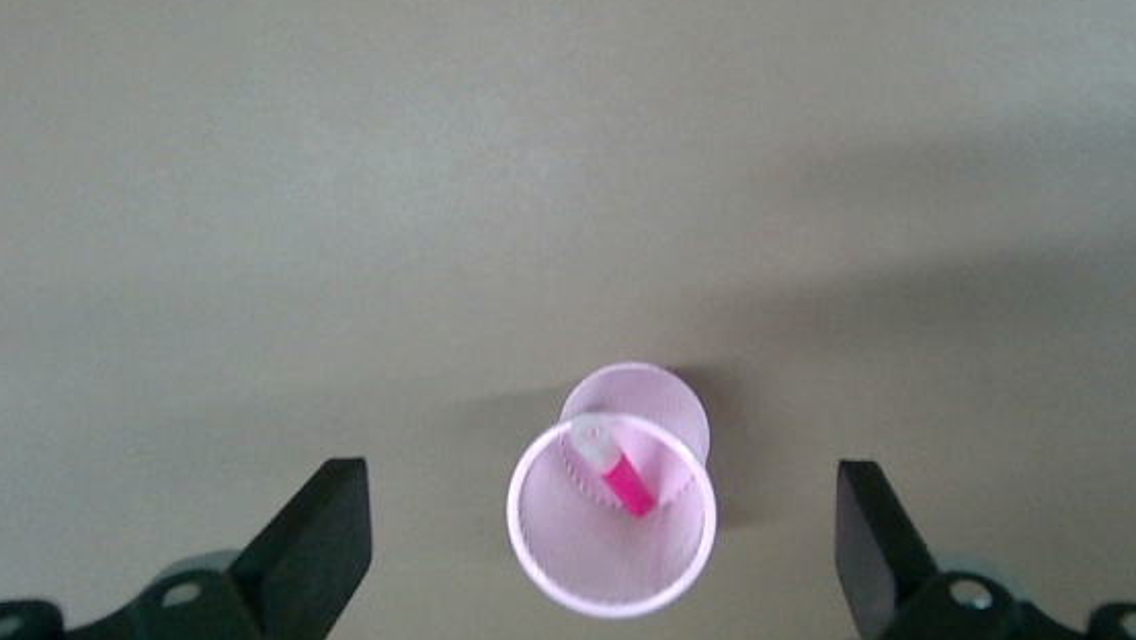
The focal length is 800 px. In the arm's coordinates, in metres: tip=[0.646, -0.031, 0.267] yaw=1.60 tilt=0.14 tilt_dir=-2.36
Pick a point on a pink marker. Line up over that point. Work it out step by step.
Pink marker: pixel (595, 444)
Where the gripper would land: (682, 327)
Offset right in the image ≈ -0.031 m
Offset up in the image ≈ -0.035 m
Image right, in the arm's axes = (cos(yaw), sin(yaw)) = (cos(1.60), sin(1.60)) = (-0.029, 1.000)
Image up, in the arm's axes = (-sin(yaw), cos(yaw)) = (-1.000, -0.029)
Move = offset right * image right + offset up * image up = -0.031 * (-0.029, 1.000) + (-0.035) * (-1.000, -0.029) = (0.036, -0.030) m
Goal = tip + move = (0.646, -0.031) + (0.036, -0.030) = (0.682, -0.061) m
Distance to move = sqrt(0.036^2 + (-0.030)^2) = 0.047 m
Lined up before moving (within 0.02 m)? 0.047 >= 0.02, so no
